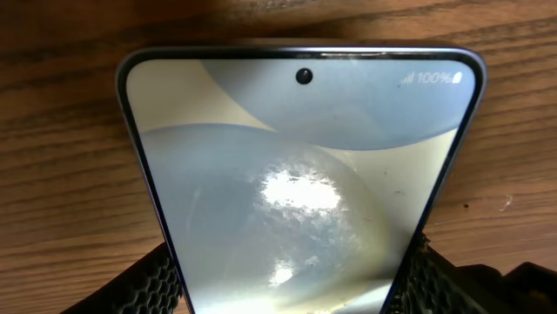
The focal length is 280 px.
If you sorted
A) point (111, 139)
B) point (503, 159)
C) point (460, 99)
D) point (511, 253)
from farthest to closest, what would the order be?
point (511, 253)
point (503, 159)
point (111, 139)
point (460, 99)

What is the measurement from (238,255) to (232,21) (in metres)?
0.068

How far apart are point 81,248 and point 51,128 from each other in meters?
0.063

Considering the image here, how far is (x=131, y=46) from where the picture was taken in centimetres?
7.9

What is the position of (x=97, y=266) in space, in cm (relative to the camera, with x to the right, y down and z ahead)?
(-8.7, 5.2, 13.4)

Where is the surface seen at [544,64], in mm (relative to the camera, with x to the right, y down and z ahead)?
(108, -38, 115)

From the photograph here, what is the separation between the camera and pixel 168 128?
0.063m

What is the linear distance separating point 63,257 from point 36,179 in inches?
1.88

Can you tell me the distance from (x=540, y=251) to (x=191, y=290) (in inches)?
12.02

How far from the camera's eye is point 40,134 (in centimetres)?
8.9

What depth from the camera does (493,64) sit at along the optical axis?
10.9 cm

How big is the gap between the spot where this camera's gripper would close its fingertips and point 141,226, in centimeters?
6.6

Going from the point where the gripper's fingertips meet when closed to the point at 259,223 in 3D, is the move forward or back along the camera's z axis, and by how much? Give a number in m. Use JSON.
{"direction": "back", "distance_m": 0.017}

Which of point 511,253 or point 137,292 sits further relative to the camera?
point 511,253

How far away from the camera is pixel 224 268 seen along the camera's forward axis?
0.287ft

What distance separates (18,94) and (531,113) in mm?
200

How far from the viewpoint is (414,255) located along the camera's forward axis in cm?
8.5

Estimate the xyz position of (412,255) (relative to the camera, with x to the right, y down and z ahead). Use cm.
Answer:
(4.1, 3.0, 8.6)

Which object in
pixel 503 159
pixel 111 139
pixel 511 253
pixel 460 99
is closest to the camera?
pixel 460 99

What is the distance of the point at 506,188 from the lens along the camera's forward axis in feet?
0.551

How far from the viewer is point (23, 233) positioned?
0.112m

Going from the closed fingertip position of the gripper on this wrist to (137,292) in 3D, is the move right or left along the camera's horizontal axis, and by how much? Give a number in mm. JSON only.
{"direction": "left", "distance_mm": 35}

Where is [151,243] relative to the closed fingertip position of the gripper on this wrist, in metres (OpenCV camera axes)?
(-0.059, 0.007, 0.037)

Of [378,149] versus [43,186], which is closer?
[378,149]

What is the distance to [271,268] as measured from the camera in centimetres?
8.8

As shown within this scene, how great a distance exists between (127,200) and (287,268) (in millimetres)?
71
